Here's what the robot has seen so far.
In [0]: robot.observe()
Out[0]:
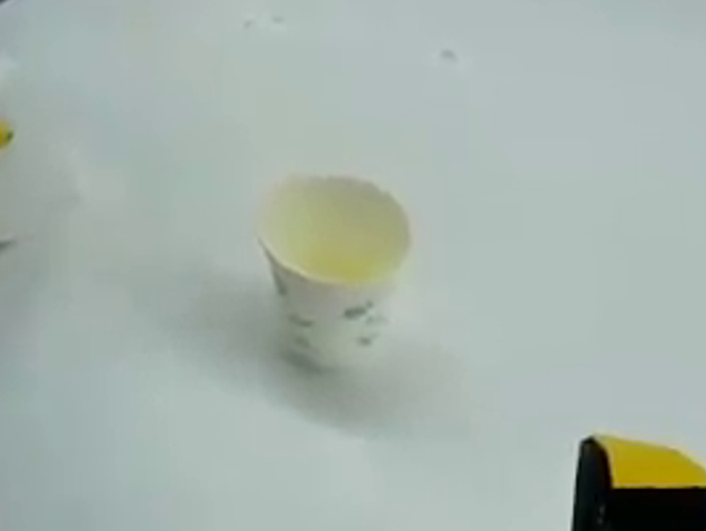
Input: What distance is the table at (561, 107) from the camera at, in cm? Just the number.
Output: 50.2
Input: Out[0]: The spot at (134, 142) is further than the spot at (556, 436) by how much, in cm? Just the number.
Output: 15.8
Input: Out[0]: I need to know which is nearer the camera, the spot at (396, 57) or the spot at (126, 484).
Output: spot at (126, 484)
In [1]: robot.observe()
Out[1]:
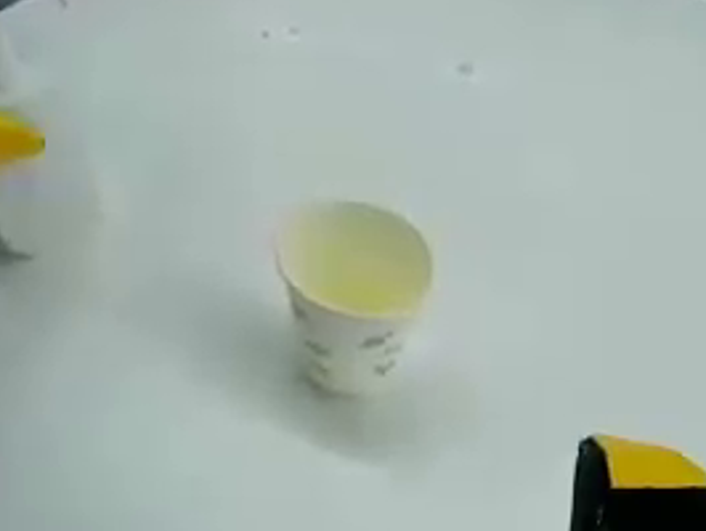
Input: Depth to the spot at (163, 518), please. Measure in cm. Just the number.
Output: 24.4
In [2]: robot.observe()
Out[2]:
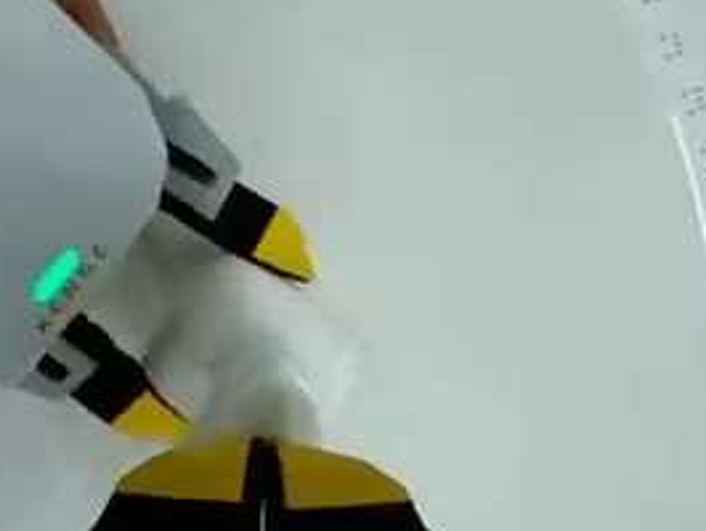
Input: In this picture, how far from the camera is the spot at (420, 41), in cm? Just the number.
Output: 32.6
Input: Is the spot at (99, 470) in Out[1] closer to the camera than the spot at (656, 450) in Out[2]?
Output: yes
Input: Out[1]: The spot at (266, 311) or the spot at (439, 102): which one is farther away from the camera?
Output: spot at (439, 102)
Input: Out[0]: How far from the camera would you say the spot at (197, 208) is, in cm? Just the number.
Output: 38.6
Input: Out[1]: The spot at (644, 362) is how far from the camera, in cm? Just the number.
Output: 32.4
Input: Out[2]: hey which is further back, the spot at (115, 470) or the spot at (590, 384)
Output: spot at (590, 384)
